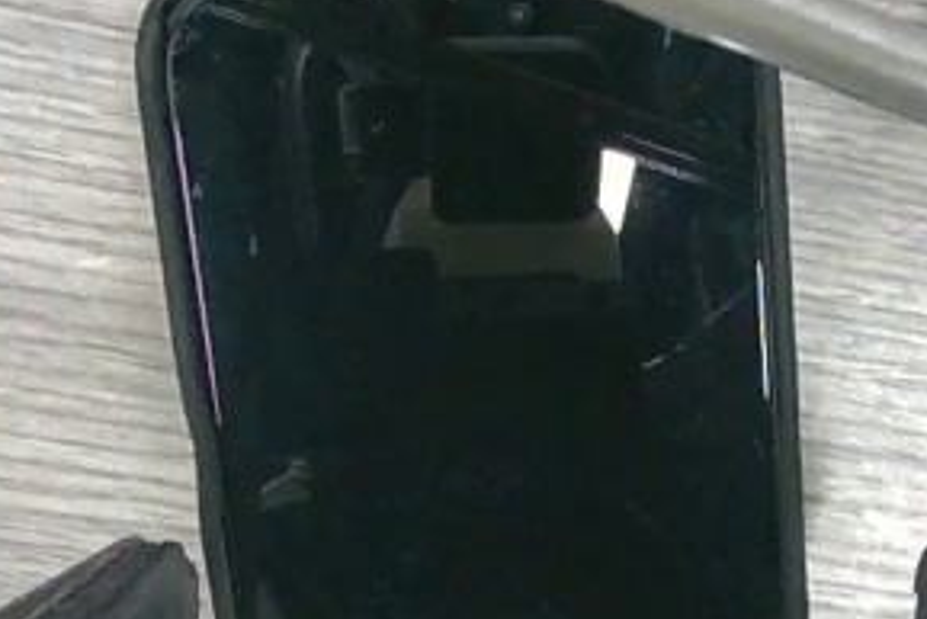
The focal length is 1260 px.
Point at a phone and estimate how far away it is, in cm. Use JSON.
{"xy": [469, 210], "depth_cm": 15.4}
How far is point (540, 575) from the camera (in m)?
0.164
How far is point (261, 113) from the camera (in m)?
0.149
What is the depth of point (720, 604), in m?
0.168
